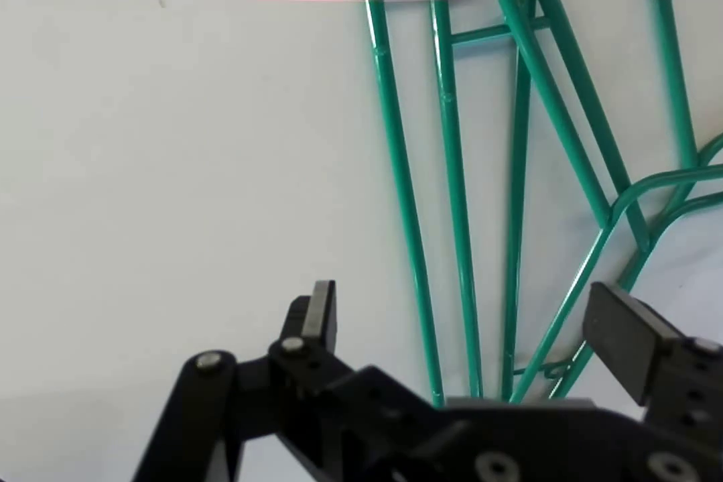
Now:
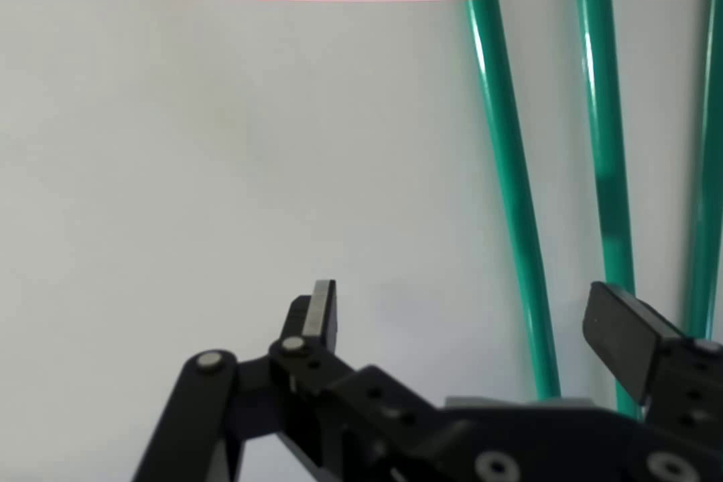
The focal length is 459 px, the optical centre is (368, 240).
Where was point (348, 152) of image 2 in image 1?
[315, 196]
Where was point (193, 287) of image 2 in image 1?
[214, 270]
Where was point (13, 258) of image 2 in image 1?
[97, 252]
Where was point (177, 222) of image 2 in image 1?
[208, 232]
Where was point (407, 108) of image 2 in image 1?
[350, 174]
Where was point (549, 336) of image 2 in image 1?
[428, 300]
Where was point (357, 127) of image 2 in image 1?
[321, 182]
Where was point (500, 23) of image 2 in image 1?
[402, 135]
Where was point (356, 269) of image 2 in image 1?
[316, 261]
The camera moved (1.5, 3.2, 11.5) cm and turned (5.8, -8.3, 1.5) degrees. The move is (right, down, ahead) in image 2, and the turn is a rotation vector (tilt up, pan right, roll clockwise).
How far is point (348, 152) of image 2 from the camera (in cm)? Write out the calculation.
Same point in image 1: (315, 196)
Lens distortion: small
Without the rotation = (315, 196) rotated by (-5.8, 8.3, -1.5) degrees = (381, 243)
Disparity in y = 243 - 152 = 91 px
Pixels from centre = 243 - 240 = 3 px
Depth = (focal length * move down - pixels from centre * move ahead) / disparity = (459 * 3.2 - 3 * 11.5) / 91 = (1468.8 - 34.5) / 91 = 1434.3 / 91 = 15.8 cm
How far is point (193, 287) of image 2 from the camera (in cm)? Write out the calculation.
Same point in image 1: (214, 270)
Lens distortion: small
Without the rotation = (214, 270) rotated by (-5.8, 8.3, -1.5) degrees = (285, 318)
Disparity in x = 285 - 193 = 92 px
Pixels from centre = 285 - 368 = -83 px
Depth = (focal length * move right - pixels from centre * move ahead) / disparity = (459 * 1.5 - (-83) * 11.5) / 92 = (688.5 - (-954.5)) / 92 = 1643 / 92 = 17.9 cm
